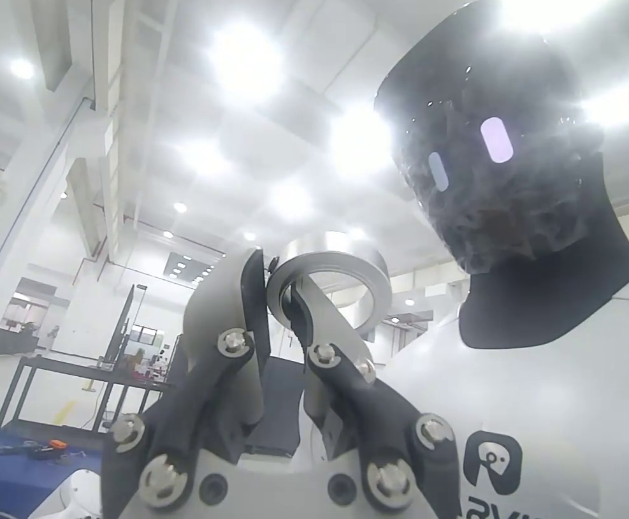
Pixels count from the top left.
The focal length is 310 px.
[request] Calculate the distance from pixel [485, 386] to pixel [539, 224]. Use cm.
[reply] 13 centimeters
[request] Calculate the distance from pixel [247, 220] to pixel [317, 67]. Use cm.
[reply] 362 centimeters
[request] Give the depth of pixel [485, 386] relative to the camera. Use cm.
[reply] 20 centimeters
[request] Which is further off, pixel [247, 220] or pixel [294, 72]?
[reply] pixel [247, 220]
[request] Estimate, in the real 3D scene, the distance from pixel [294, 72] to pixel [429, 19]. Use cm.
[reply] 174 centimeters
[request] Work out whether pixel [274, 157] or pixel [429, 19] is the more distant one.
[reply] pixel [274, 157]
